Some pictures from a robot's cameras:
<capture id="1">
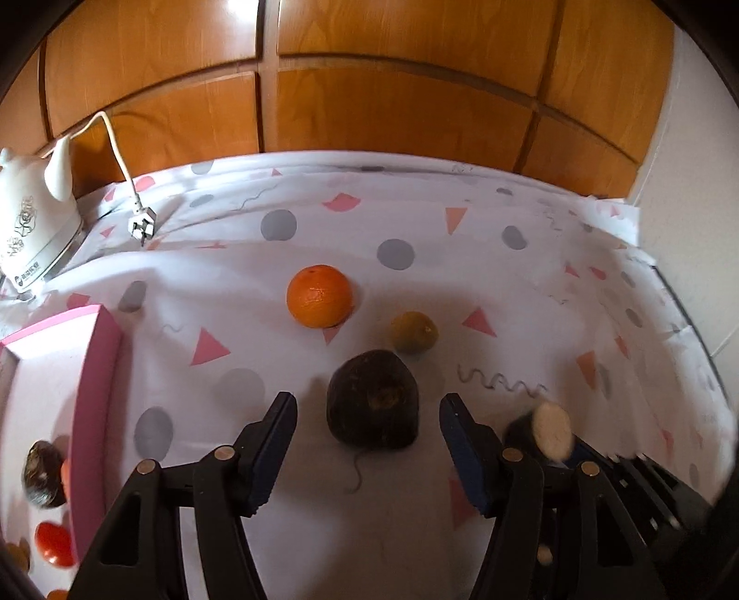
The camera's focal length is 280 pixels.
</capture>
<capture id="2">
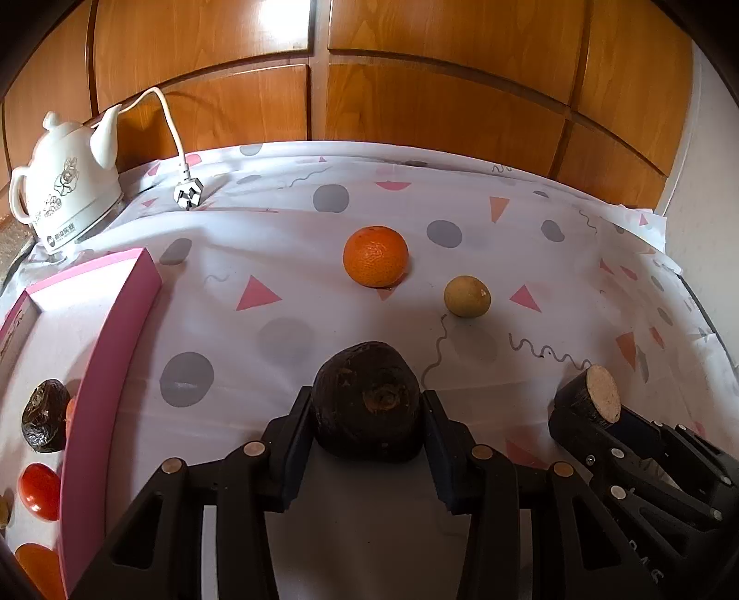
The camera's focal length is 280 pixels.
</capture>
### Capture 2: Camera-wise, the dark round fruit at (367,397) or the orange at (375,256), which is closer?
dark round fruit

